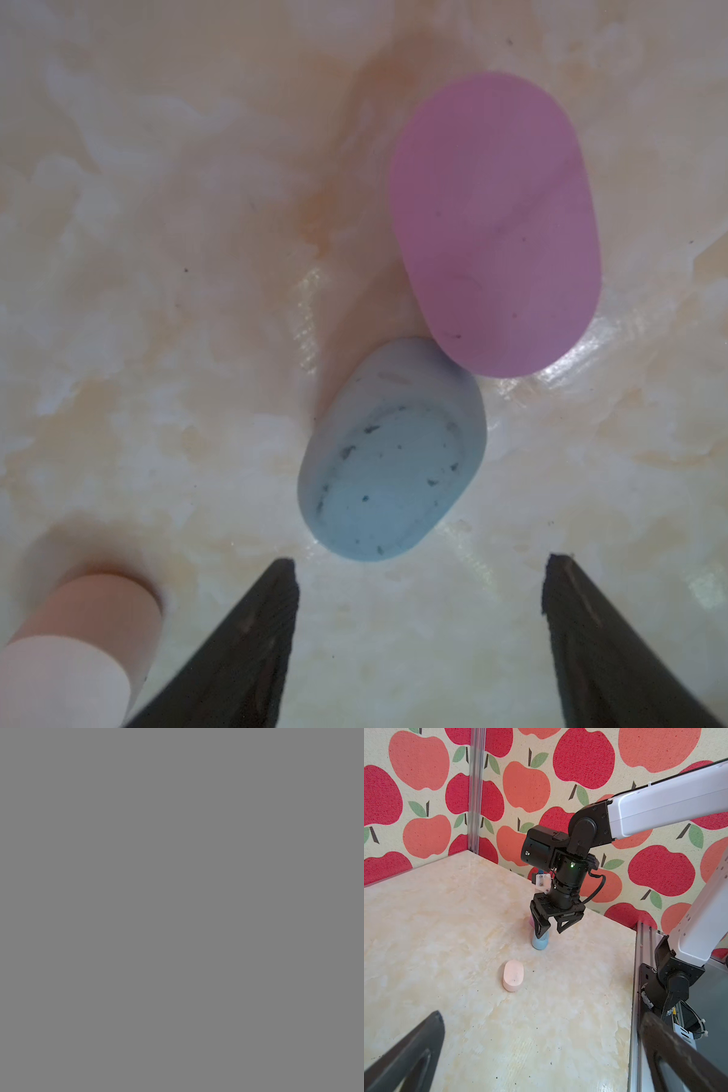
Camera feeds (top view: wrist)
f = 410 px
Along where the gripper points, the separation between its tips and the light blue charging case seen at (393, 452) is 1.4 centimeters.
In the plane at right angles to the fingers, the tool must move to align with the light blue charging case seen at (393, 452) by 0.6 centimeters to the left and 2.5 centimeters up.
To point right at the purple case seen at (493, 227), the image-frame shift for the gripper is up.
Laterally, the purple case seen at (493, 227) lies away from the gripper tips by 1.5 centimeters to the right.
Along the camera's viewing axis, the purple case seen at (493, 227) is 8.4 centimeters out.
